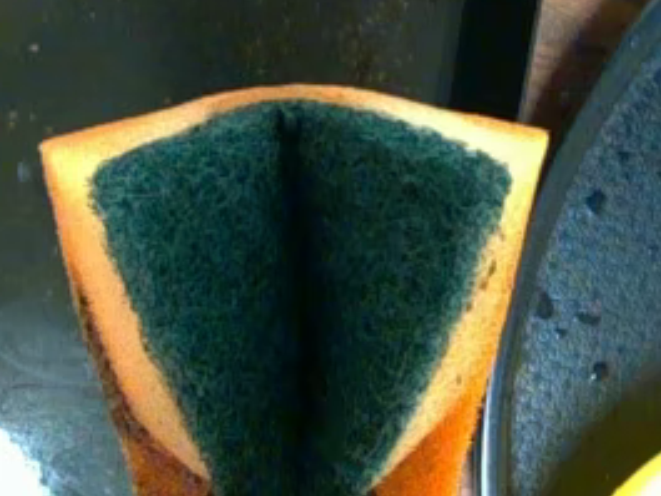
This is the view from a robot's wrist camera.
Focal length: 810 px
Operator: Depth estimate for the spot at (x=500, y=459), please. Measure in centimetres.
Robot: Approximately 22.8 cm
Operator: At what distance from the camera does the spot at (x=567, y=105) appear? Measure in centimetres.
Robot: Approximately 23.4 cm
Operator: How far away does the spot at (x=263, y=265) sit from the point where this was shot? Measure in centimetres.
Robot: Approximately 8.9 cm
